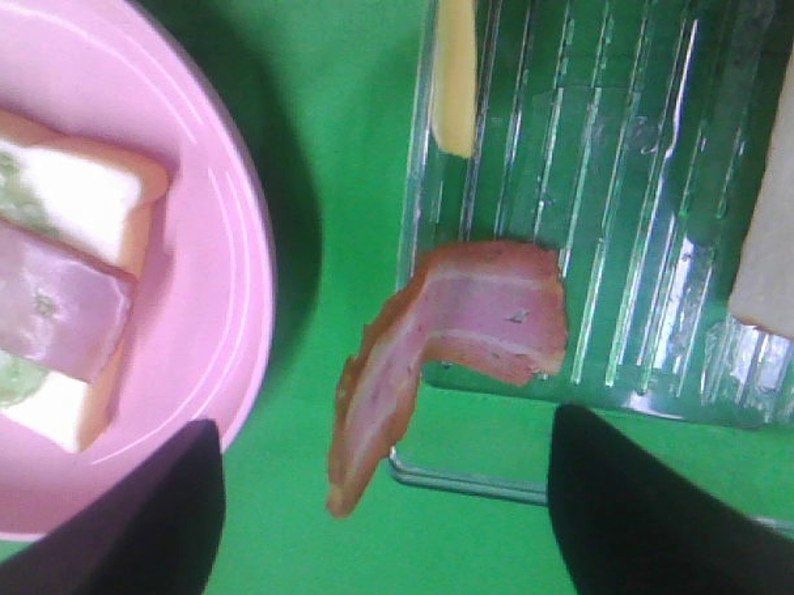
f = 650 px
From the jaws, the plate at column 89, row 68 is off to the left as seen in the photo.
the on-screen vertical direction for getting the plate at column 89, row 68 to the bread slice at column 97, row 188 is down
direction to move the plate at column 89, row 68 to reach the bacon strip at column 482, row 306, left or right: right
